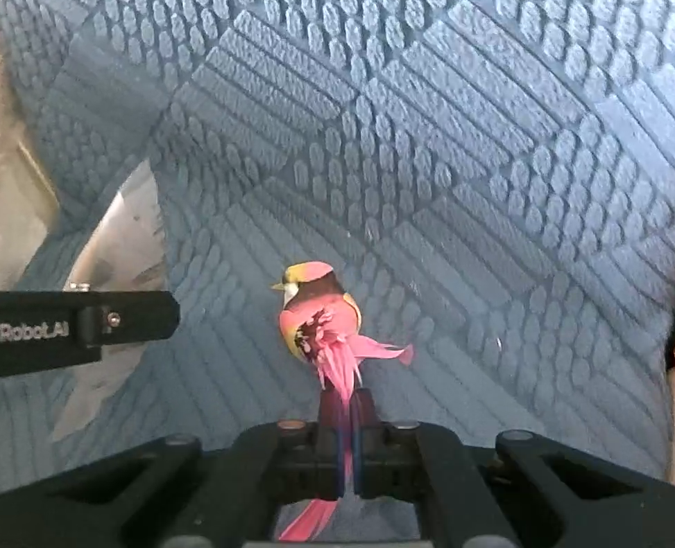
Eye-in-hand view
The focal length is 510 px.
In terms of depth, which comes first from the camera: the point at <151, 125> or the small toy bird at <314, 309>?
The small toy bird at <314, 309>.
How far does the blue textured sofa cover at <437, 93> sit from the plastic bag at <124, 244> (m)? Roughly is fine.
Roughly 0.13 m.
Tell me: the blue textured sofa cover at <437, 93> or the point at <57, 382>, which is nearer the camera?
The blue textured sofa cover at <437, 93>.
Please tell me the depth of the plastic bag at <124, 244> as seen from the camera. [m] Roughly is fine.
Roughly 0.17 m.
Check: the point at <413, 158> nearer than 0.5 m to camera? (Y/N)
Y.
